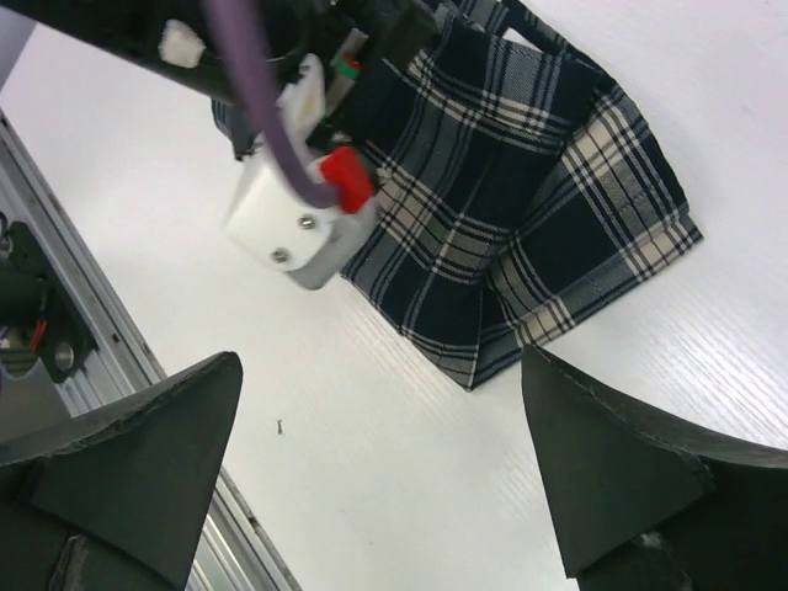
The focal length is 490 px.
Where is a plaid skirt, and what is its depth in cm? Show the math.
Location: (532, 197)
Edge pixels: (372, 304), (609, 76)
Span in the image = sqrt((609 - 372)^2 + (304 - 76)^2) = 329 px
Actual span: about 19.1 cm
Distance from the camera = focal length * actual span / span in the image = 490 * 19.1 / 329 = 28.4 cm
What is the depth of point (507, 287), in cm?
30.0
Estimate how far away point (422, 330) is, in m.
0.309
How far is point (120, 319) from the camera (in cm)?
48.3
